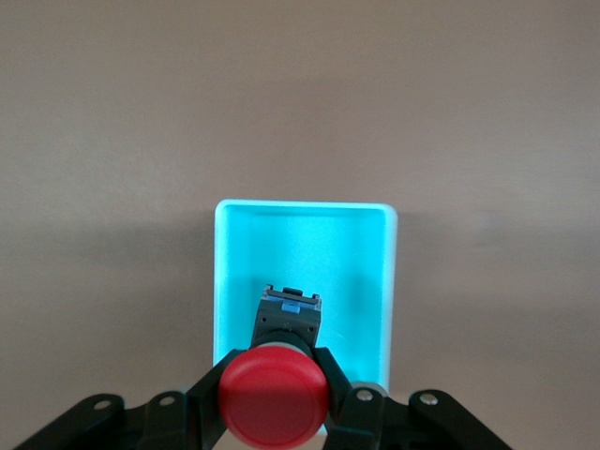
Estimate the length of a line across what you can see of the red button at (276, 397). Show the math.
Physical size ≈ 3.7 cm
Edge pixels: (218, 397), (327, 397)
Size in the image = 327 - 218 = 109 px
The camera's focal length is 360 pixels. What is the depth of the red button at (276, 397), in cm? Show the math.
Distance = focal length · physical size / size in the image = 360 · 3.7 / 109 = 12.2 cm
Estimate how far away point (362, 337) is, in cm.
28.4
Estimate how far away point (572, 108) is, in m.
0.271
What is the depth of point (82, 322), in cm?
30.4
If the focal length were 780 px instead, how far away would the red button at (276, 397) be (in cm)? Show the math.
Distance = focal length · physical size / size in the image = 780 · 3.7 / 109 = 26.5 cm
